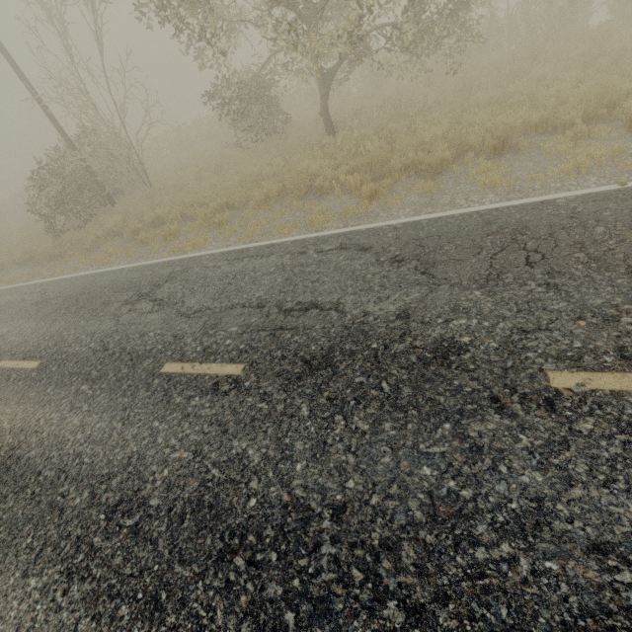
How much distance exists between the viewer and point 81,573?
3.10 metres

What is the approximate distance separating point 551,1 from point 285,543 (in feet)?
58.9

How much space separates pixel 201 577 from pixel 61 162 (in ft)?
60.3

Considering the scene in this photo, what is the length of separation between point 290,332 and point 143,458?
2394mm

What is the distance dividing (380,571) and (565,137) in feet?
28.0

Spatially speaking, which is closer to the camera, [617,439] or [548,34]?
[617,439]

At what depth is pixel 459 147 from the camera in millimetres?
7527

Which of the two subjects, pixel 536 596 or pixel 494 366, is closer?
pixel 536 596

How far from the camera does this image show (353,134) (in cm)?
1052

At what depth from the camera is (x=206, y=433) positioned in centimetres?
377

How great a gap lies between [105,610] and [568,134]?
33.0 ft

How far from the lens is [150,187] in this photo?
49.5 ft

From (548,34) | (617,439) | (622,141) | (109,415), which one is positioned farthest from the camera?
(548,34)

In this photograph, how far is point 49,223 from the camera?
1396 cm

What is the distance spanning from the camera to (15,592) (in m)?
3.19

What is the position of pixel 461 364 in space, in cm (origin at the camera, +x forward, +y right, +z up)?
(332, 153, -51)

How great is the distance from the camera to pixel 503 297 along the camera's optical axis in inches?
149

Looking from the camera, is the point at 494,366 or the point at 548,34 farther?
the point at 548,34

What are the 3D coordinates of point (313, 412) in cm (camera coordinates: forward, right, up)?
(350, -3, -107)

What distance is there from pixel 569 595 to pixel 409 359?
2.10 meters

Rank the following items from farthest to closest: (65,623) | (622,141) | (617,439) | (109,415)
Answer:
(622,141), (109,415), (65,623), (617,439)

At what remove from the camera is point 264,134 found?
14.8 m
